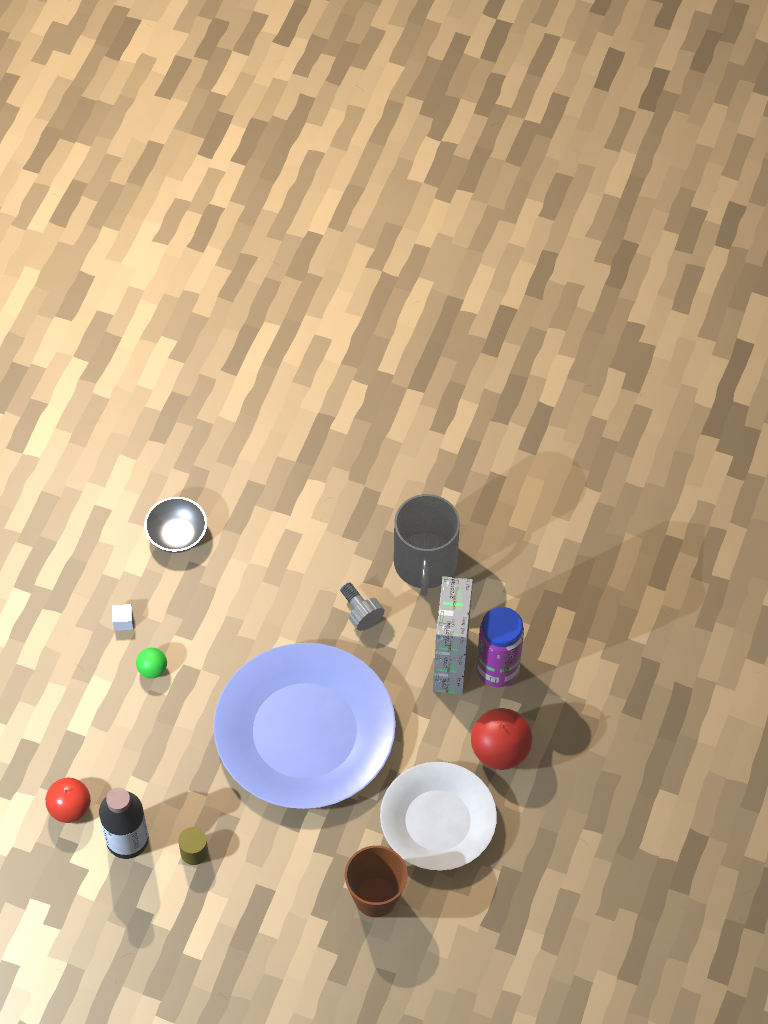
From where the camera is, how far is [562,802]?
3221mm

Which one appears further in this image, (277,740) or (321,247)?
(321,247)

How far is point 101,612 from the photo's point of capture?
3.36 meters

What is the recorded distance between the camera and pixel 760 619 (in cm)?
336.0

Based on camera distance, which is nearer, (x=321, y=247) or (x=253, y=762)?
(x=253, y=762)

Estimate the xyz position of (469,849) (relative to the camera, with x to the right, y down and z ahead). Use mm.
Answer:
(113, 448, 3172)

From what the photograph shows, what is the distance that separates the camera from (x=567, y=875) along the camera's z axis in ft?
10.40

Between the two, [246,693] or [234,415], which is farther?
[234,415]

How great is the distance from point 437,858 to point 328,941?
0.596ft

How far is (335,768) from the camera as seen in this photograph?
323.9 cm

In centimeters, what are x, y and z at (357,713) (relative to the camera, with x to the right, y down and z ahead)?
(-3.6, 27.6, 327.8)

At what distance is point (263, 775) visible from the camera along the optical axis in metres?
3.23

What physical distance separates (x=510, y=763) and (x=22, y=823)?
658 millimetres

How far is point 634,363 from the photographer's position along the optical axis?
357.2 cm

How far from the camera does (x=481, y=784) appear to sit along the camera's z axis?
10.534 feet

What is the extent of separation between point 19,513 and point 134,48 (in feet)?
2.87

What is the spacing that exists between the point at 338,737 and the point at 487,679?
0.22 metres
